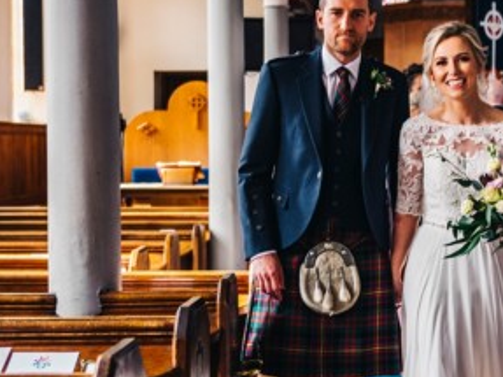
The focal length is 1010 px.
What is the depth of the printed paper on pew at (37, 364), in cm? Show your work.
Edges: (7, 363), (79, 363)
Real size ≈ 18.0 cm
Size in the image = 79 − 7 = 72 px
Depth = focal length × real size ÷ size in the image = 1010 × 18.0 ÷ 72 = 252.5 cm
